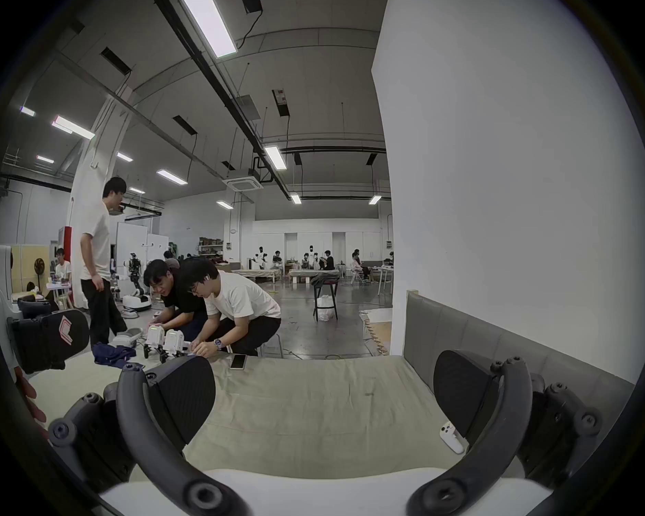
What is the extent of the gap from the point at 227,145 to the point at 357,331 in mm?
7332

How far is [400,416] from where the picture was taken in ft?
1.707

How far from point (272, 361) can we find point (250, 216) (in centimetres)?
792.9

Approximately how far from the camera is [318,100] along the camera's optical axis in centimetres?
425.5

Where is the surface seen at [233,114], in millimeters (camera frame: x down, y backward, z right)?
(-2655, -2719, -1640)

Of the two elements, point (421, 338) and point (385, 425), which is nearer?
point (385, 425)

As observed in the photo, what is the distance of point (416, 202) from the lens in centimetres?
99.9

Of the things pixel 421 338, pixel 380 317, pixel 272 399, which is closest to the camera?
pixel 272 399

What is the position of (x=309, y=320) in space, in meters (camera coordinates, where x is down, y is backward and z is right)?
(1.081, -3.290, -0.222)

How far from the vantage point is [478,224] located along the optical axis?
19.59 inches

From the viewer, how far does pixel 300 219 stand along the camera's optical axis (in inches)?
312.74

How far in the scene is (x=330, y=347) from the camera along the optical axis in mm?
2204

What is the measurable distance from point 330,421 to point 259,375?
44.3 cm

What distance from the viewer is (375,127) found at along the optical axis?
17.224 feet

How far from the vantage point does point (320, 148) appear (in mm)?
4460

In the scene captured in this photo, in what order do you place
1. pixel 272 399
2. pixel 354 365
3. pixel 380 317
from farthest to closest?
pixel 380 317 → pixel 354 365 → pixel 272 399

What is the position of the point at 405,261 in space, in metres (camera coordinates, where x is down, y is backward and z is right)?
(0.020, -1.221, 0.547)

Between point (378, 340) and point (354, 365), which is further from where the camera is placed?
point (378, 340)

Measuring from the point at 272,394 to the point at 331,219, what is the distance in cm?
758.5

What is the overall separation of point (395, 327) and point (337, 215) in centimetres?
702.8

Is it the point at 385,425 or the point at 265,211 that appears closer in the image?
the point at 385,425

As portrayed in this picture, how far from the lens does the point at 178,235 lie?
25.529 ft

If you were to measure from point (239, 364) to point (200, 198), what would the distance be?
31.595 feet
